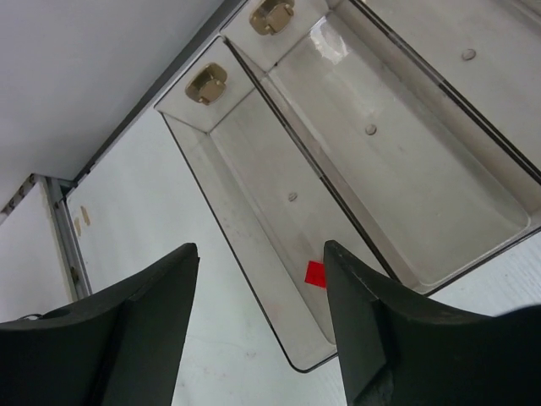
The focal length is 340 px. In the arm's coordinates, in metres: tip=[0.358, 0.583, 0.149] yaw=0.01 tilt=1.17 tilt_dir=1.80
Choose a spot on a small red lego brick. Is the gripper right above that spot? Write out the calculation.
Small red lego brick: at (314, 272)
Where the gripper would land: (336, 262)
Error right in the image ≈ -0.010 m
Error up in the image ≈ -0.008 m
Image right, in the arm's axes = (cos(yaw), sin(yaw)) = (cos(0.01), sin(0.01)) = (1.000, 0.010)
Image up, in the arm's axes = (-sin(yaw), cos(yaw)) = (-0.010, 1.000)
Move = error right × image right + error up × image up = -0.010 × (1.000, 0.010) + (-0.008) × (-0.010, 1.000) = (-0.010, -0.008) m
New position = tip + move = (0.358, 0.583) + (-0.010, -0.008) = (0.348, 0.575) m
Length of the move = √((-0.010)² + (-0.008)²) = 0.013 m
Lined up (within 0.02 m)? 0.013 < 0.02, so yes
